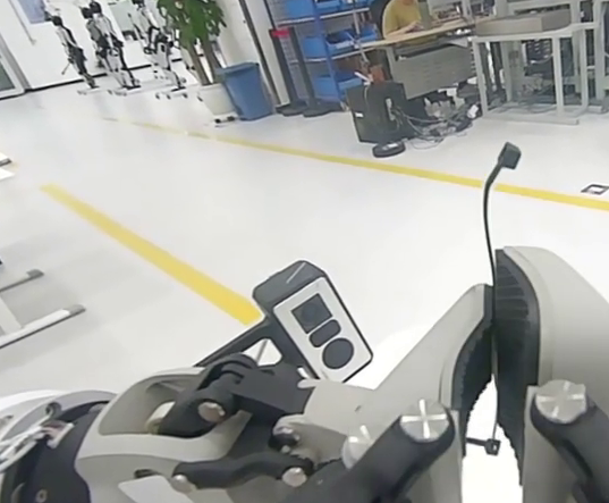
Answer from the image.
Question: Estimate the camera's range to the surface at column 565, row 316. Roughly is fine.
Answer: The surface at column 565, row 316 sits about 0.1m away.

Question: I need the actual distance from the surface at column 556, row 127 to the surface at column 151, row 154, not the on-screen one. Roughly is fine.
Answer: Best guess: 3.7m.

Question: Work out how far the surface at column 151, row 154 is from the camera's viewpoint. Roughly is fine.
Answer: It's 5.5m away.

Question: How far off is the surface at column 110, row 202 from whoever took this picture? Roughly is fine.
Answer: 4.4m from the camera.

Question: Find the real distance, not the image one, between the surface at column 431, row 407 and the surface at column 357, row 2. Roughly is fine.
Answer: Looks like 5.4m.

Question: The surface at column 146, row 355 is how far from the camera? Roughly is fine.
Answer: Maybe 2.3m.

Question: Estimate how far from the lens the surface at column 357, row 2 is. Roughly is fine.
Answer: It's 4.9m away.

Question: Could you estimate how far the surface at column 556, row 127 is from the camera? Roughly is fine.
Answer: About 3.3m from the camera.

